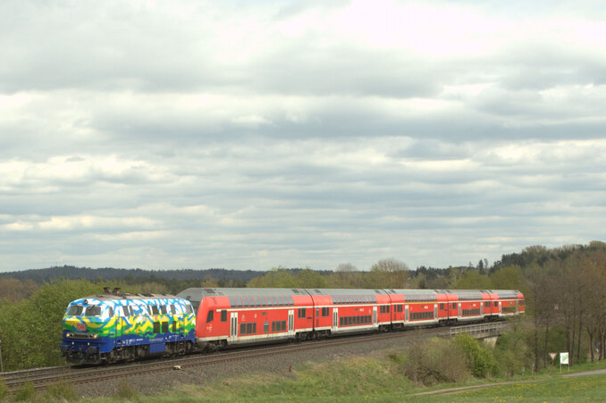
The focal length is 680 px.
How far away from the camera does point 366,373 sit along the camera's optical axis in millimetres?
41568

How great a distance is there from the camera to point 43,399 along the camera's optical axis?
2385 cm

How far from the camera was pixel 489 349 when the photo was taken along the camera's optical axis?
2331 inches

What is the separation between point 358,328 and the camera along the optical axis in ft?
208

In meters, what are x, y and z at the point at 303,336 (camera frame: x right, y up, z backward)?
(0.02, -11.46, -56.64)

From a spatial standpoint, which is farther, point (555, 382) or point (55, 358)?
point (55, 358)

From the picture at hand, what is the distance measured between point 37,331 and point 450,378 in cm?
4518

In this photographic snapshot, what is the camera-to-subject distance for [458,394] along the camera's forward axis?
96.2 ft

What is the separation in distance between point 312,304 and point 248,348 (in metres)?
8.48

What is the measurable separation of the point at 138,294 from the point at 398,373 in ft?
58.3

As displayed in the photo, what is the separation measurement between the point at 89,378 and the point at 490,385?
24571 millimetres

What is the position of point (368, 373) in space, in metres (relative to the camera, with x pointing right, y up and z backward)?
(4.06, -10.76, -41.73)

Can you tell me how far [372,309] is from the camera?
65.8m

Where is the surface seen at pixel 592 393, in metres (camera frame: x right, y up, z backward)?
(11.49, -7.71, -27.31)

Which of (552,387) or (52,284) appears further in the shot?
(52,284)

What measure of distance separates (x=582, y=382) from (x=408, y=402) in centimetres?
1628

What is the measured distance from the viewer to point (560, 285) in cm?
6883

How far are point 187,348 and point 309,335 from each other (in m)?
15.6

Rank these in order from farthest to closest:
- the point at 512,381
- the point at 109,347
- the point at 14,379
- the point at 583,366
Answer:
1. the point at 583,366
2. the point at 512,381
3. the point at 109,347
4. the point at 14,379

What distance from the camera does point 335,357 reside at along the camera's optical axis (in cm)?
4368

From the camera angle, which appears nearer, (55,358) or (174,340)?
(174,340)

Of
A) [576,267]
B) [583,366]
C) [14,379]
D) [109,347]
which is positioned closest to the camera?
[14,379]

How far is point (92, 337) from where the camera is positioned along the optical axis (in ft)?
116
